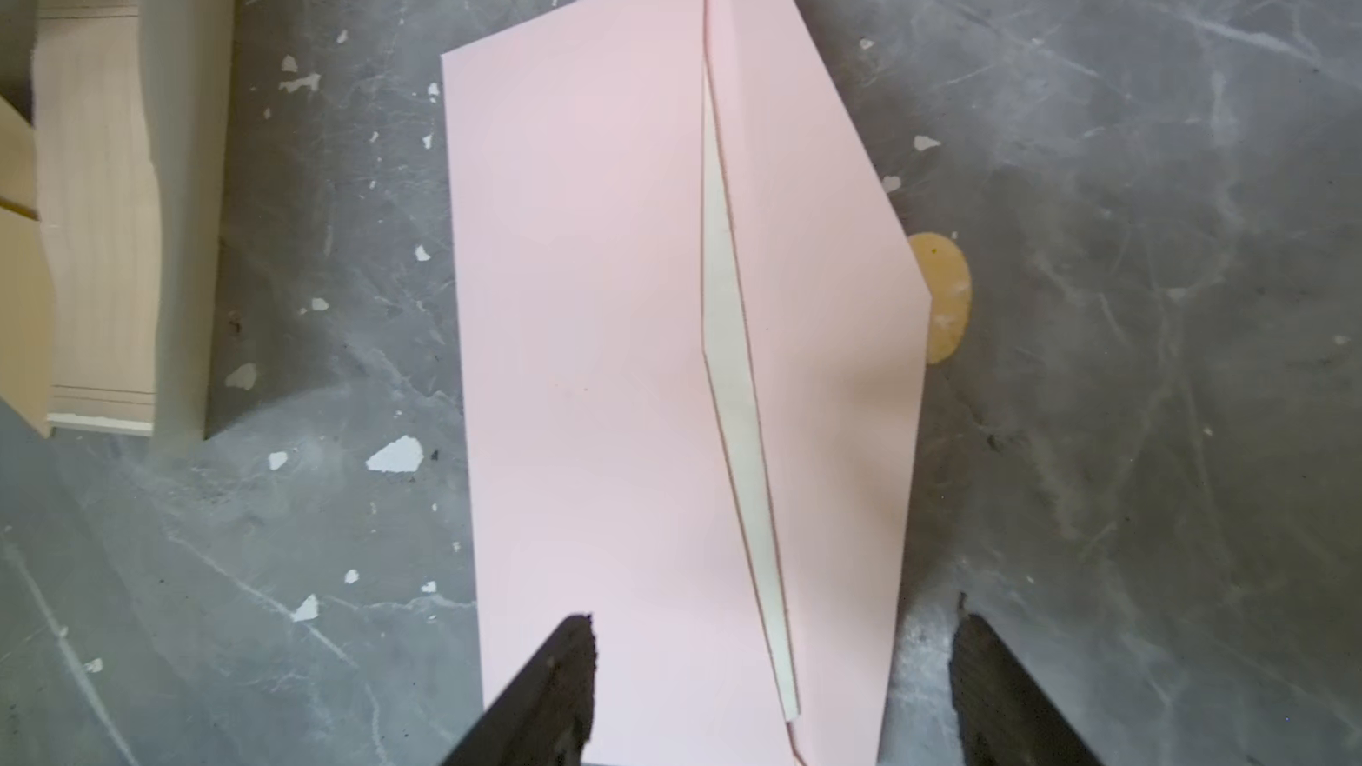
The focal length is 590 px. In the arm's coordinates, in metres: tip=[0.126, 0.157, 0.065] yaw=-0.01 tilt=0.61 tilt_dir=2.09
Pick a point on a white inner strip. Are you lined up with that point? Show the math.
White inner strip: at (721, 291)
Going straight down, the gripper lands at: (844, 535)
Gap right in the image ≈ -0.036 m
Gap up in the image ≈ 0.061 m
Image right, in the arm's axes = (cos(yaw), sin(yaw)) = (cos(-0.01), sin(-0.01)) = (1.000, -0.010)
Image up, in the arm's axes = (-sin(yaw), cos(yaw)) = (0.010, 1.000)
Move = gap right · image right + gap up · image up = -0.036 · (1.000, -0.010) + 0.061 · (0.010, 1.000) = (-0.035, 0.061) m
Target = tip + move = (0.126, 0.157) + (-0.035, 0.061) = (0.091, 0.218) m
Length of the move = √((-0.035)² + 0.061²) = 0.070 m
Lined up (within 0.02 m)? 0.070 ≥ 0.02, so no
